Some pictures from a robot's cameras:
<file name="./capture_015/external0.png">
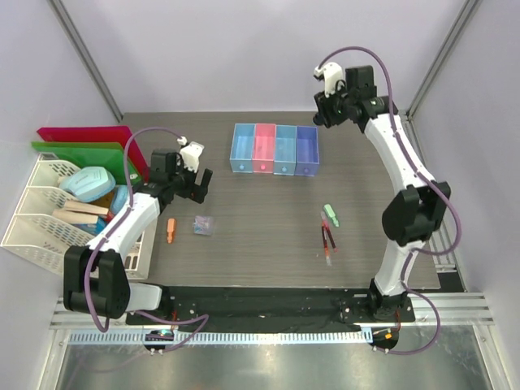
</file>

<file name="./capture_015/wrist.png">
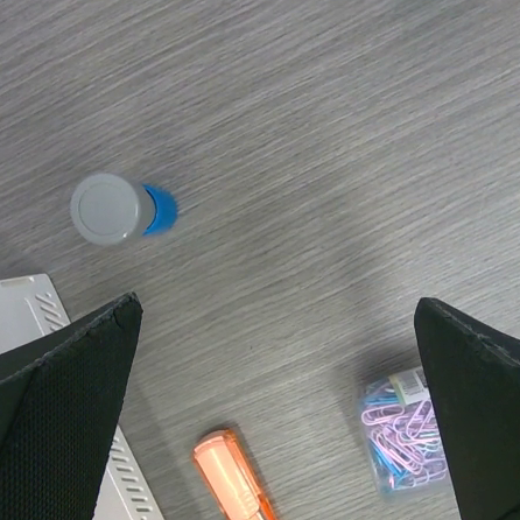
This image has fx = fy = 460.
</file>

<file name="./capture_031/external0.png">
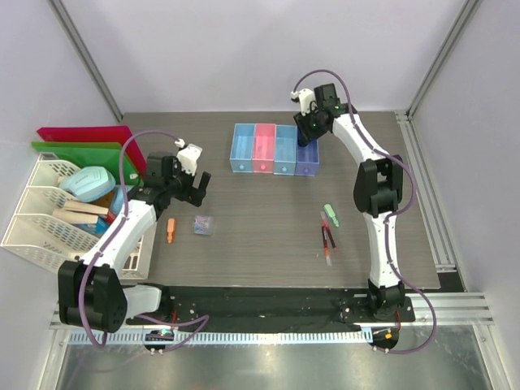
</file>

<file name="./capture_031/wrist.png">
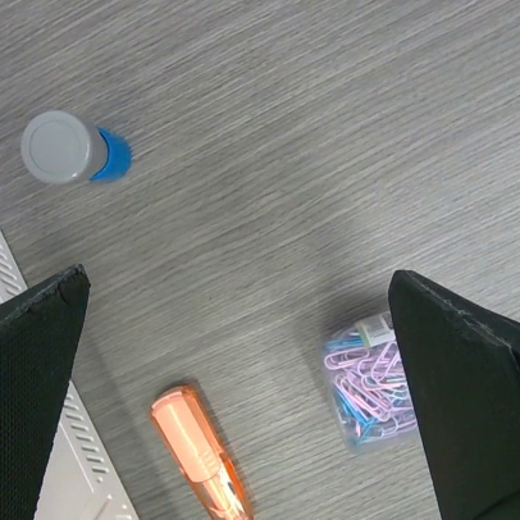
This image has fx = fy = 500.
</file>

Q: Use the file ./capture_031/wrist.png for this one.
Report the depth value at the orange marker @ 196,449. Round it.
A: The distance from the camera to the orange marker @ 196,449 is 26 cm.
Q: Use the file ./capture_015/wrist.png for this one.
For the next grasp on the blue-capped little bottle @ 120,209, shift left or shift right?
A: In the photo, the blue-capped little bottle @ 120,209 is found to the left of the gripper.
